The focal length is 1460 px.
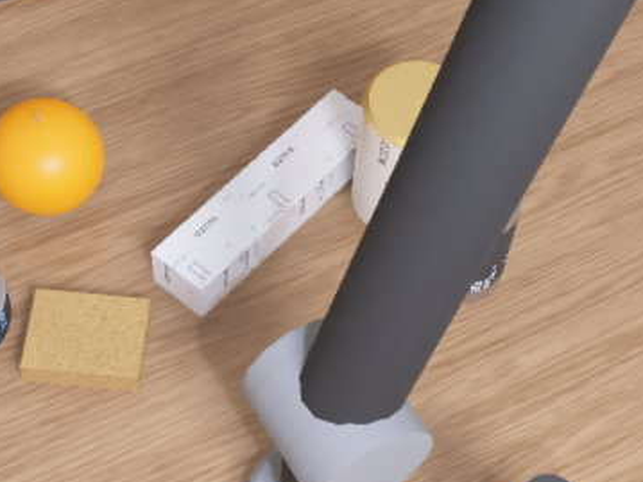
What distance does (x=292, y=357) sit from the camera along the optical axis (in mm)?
763

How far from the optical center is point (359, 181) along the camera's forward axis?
100.4cm

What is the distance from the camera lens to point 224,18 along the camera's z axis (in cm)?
113.2

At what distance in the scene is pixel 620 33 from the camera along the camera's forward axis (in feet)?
3.746

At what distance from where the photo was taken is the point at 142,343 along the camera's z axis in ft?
3.104
